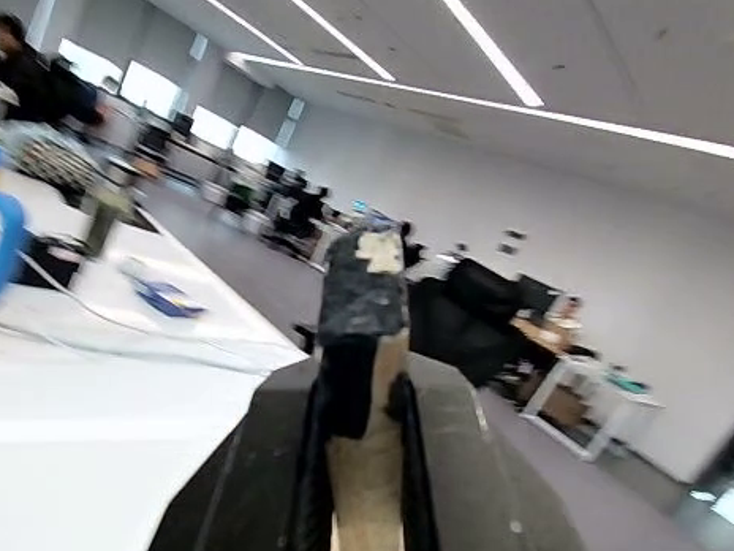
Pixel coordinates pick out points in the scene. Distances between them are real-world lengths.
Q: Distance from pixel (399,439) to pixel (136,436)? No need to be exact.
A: 0.47 m
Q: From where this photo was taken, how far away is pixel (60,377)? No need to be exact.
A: 0.49 m
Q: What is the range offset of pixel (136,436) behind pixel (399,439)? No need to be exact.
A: 0.39 m
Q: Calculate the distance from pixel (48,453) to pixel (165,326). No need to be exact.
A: 0.37 m
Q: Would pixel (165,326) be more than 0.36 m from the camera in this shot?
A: yes
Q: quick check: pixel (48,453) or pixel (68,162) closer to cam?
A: pixel (48,453)
